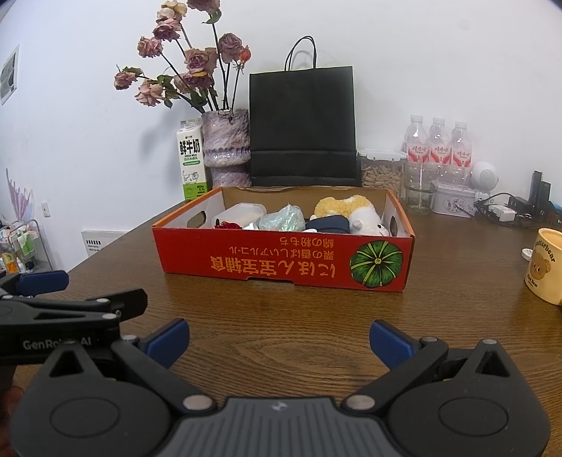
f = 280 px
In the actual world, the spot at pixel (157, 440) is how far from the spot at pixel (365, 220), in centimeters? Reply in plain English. The estimated distance from the spot at pixel (365, 220) to the spot at pixel (157, 440) is 40.0 centimeters.
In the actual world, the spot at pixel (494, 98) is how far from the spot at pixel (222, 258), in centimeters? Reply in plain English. The estimated distance from the spot at pixel (222, 258) to the spot at pixel (494, 98) is 79.9 centimeters.
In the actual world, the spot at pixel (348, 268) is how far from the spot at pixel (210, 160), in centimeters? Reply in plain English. The estimated distance from the spot at pixel (210, 160) to the spot at pixel (348, 268) is 52.4 centimeters.
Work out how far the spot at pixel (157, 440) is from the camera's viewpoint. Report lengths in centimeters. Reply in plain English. The estimated depth of the spot at pixel (157, 440) from the camera is 3.6 centimeters.
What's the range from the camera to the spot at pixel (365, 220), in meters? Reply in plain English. From the viewpoint of this photo, the spot at pixel (365, 220) is 0.403 meters away.
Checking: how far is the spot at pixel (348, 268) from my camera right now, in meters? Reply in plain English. Looking through the camera, the spot at pixel (348, 268) is about 0.303 meters away.
